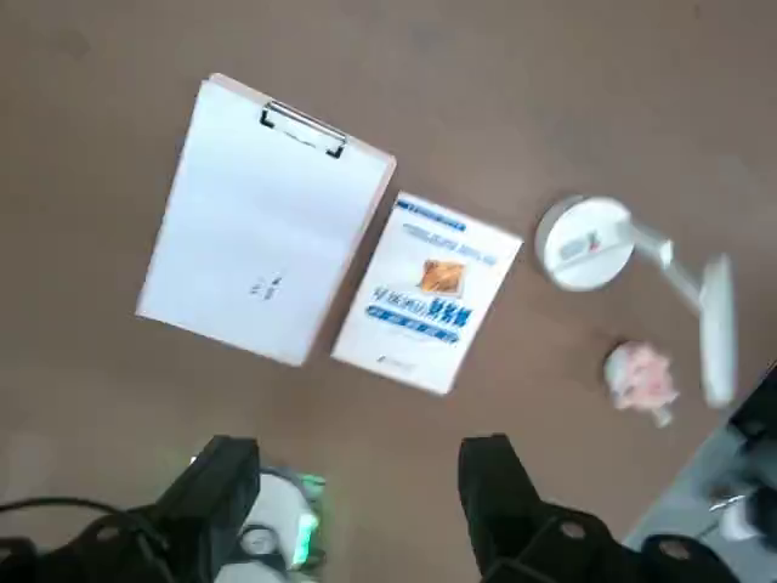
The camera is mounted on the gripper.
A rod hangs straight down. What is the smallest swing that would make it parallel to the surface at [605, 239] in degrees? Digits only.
86
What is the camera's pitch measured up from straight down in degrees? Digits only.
23
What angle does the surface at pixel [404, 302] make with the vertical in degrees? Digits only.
87
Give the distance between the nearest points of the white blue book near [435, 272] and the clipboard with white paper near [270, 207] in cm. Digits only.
1.8
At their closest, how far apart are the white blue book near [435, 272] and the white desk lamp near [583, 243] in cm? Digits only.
2.2
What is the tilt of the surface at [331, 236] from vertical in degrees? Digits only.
89
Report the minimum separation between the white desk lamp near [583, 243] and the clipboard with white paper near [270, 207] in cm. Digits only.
19.4
